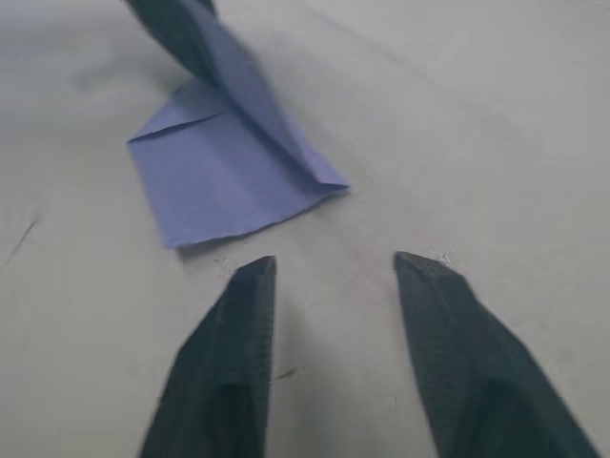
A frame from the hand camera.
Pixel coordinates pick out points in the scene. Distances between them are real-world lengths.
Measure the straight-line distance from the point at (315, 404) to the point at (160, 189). 0.10 m
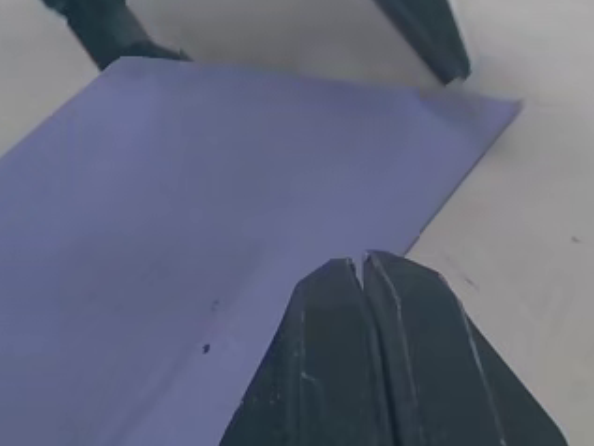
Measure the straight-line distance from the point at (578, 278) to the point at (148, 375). 0.09 m
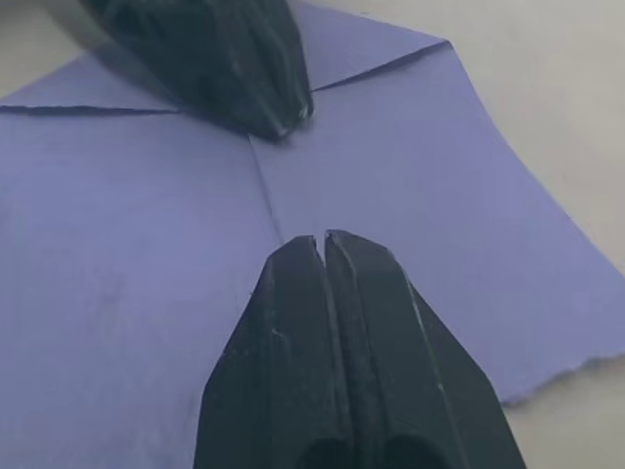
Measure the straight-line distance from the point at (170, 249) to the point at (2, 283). 0.03 m
